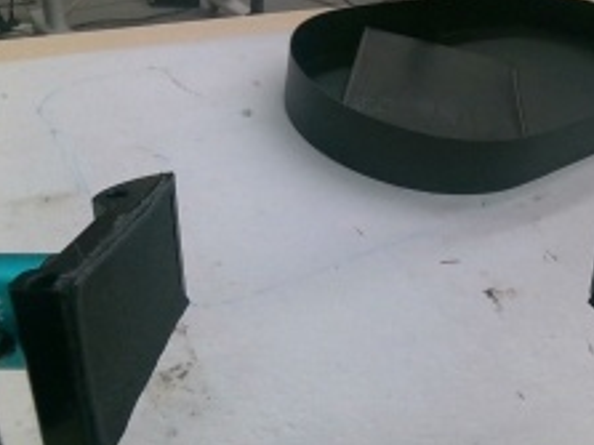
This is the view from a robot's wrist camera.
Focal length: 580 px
The real-world distance between the spot at x=131, y=257 and the spot at x=358, y=206 is approximately 17.2 centimetres.
The distance from the spot at x=78, y=315 to the spot at x=347, y=334 is 13.3 centimetres.
From the look of it, the spot at x=273, y=30 is 39.2 centimetres from the camera.
Of the pair the spot at x=414, y=337 and the spot at x=78, y=315, the one farther out is the spot at x=414, y=337.
In this photo, of the spot at x=131, y=257 and the spot at x=358, y=206, the one closer to the camera is the spot at x=131, y=257.
Looking at the spot at x=424, y=129 and the spot at x=347, y=334, the camera sits closer to the spot at x=347, y=334.
